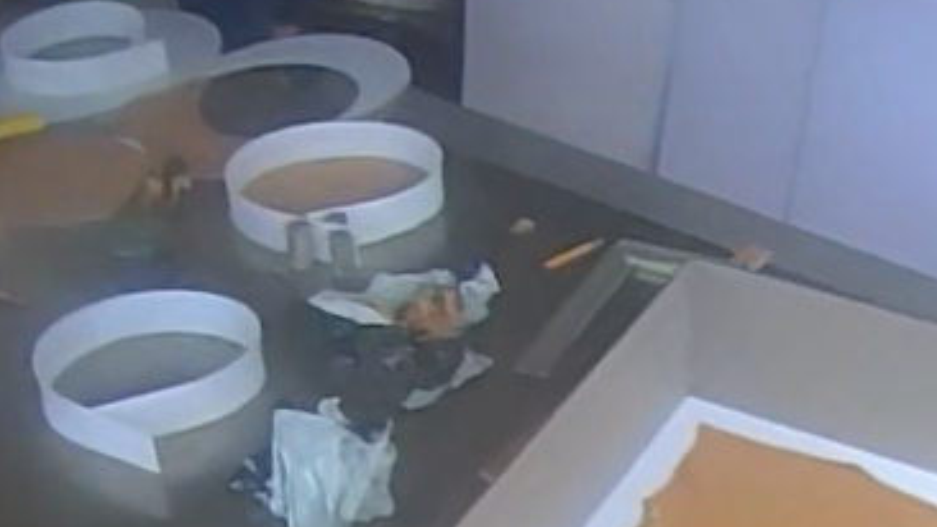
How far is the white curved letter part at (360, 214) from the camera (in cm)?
162.4
